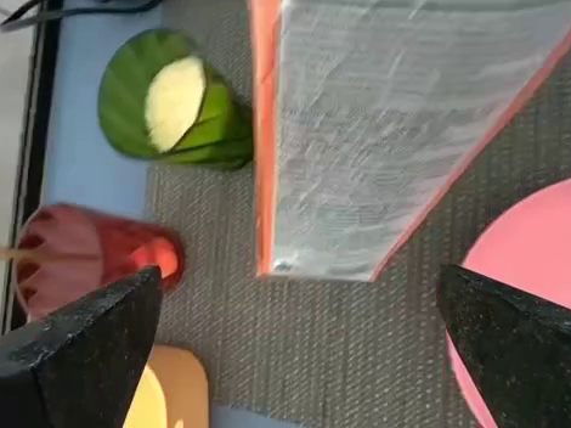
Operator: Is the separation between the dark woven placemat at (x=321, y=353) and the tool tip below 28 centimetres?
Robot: Yes
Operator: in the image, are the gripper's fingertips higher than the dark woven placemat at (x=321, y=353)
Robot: Yes
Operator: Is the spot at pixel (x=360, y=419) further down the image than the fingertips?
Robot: Yes
